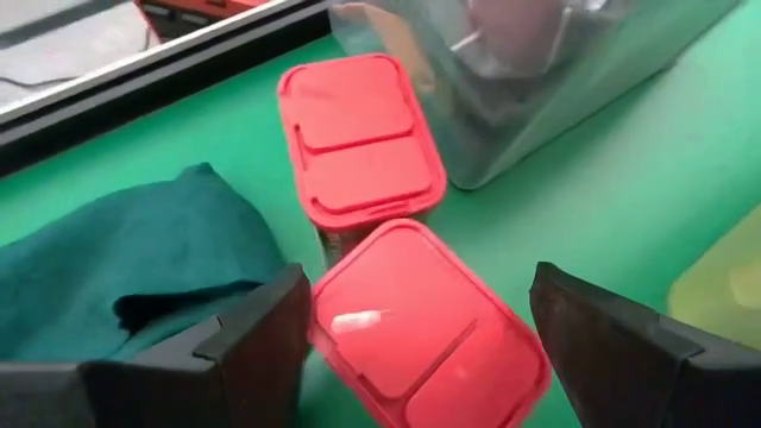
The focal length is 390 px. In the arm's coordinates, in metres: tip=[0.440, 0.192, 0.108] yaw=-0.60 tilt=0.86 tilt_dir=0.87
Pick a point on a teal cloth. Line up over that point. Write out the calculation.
Teal cloth: at (131, 257)
Spot straight below the gripper: (417, 288)
Error right in the image ≈ -0.103 m
Error up in the image ≈ 0.021 m
Image right, in the arm's axes = (cos(yaw), sin(yaw)) = (cos(-0.60), sin(-0.60)) = (0.825, -0.565)
Image up, in the arm's axes = (-sin(yaw), cos(yaw)) = (0.565, 0.825)
Move = error right × image right + error up × image up = -0.103 × (0.825, -0.565) + 0.021 × (0.565, 0.825) = (-0.073, 0.076) m
Goal = tip + move = (0.440, 0.192) + (-0.073, 0.076) = (0.367, 0.268) m
Distance to move = √((-0.073)² + 0.076²) = 0.105 m
Lined up to begin with (within 0.02 m)? 0.105 ≥ 0.02, so no
